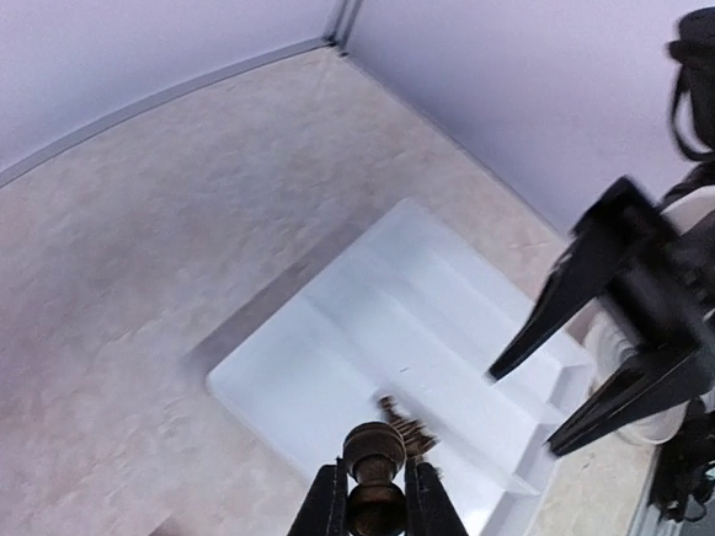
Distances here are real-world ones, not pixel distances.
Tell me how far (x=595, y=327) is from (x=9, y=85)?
67.6 cm

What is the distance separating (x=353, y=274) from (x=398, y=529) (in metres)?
0.322

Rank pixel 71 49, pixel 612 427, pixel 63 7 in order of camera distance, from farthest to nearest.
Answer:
pixel 71 49
pixel 63 7
pixel 612 427

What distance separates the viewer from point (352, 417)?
0.330 metres

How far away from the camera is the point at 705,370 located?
0.429 ft

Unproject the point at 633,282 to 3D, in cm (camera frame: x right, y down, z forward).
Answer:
(11.4, 0.6, 15.6)

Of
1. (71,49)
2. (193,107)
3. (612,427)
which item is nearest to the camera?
(612,427)

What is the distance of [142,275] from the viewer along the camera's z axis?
33.5 centimetres

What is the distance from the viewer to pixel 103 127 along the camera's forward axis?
1.352 feet

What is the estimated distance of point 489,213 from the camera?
517mm

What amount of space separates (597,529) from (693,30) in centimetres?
43.0

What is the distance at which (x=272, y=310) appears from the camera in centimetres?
35.9

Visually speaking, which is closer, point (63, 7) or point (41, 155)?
point (63, 7)

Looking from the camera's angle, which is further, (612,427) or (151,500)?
(151,500)

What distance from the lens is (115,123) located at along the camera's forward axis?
41.9 centimetres

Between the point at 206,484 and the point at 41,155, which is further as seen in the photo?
the point at 41,155

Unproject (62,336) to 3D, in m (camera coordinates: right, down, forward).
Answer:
(-0.232, 0.054, 0.285)

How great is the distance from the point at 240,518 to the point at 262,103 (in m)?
0.441

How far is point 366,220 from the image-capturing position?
1.462 ft

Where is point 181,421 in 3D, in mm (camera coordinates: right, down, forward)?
(-129, 112, 288)

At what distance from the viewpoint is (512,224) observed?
1.713 ft

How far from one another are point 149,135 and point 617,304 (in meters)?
0.445

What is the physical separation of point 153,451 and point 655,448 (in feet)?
1.740
